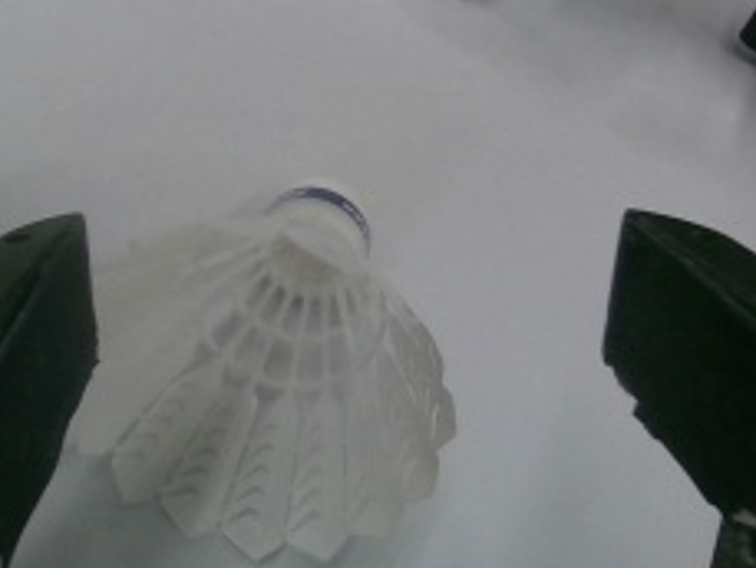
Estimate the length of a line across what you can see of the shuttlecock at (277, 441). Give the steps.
True size ~ 7.9 cm
Edge pixels: (183, 229), (329, 558)
Size in the image = sqrt((329 - 183)**2 + (558 - 229)**2) = 360 px
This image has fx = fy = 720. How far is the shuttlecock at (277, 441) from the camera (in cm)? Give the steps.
Depth = focal length * true size / size in the image = 720 * 7.9 / 360 = 15.8 cm
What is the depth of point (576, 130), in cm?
26.3
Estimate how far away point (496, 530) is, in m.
0.147
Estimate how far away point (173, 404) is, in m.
0.144
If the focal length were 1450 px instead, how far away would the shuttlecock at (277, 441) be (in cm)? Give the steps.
Depth = focal length * true size / size in the image = 1450 * 7.9 / 360 = 31.8 cm
